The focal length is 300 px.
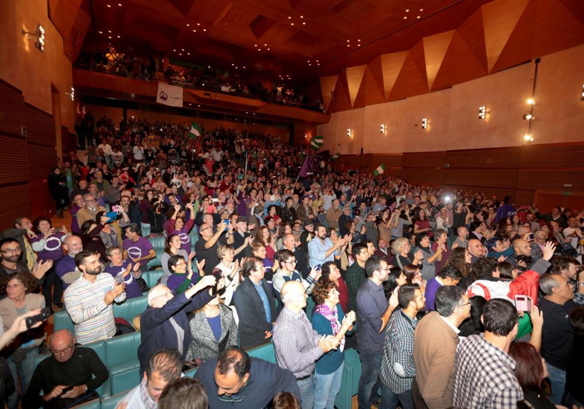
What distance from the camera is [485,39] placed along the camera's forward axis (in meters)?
12.4

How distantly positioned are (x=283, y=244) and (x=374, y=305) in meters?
2.20

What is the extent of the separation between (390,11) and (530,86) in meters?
6.27

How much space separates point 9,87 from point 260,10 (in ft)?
34.9

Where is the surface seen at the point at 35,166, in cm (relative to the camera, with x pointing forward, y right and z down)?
(775, -654, -97)

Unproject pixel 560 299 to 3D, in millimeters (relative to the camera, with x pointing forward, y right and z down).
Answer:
(3008, 2664, 942)

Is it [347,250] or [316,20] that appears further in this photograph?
[316,20]

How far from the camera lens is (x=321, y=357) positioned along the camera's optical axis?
274 cm

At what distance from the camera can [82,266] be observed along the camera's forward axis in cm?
304

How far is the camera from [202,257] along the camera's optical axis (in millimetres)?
4531

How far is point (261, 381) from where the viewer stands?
2.05 m

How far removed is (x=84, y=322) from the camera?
2996 mm

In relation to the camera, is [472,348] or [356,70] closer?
[472,348]

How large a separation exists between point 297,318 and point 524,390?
5.30 ft

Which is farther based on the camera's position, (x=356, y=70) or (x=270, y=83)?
(x=270, y=83)

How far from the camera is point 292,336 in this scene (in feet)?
7.86

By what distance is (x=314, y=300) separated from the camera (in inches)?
111

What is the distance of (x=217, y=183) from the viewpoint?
36.3 feet

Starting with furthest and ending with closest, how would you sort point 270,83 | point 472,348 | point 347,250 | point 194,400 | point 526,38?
point 270,83 > point 526,38 > point 347,250 > point 472,348 > point 194,400

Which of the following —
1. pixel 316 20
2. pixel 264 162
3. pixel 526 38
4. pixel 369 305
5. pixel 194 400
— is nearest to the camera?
pixel 194 400

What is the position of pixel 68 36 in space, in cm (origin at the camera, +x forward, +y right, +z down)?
(1214, -894, -672)

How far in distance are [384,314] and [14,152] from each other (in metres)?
7.76

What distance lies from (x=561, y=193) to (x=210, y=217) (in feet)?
40.4
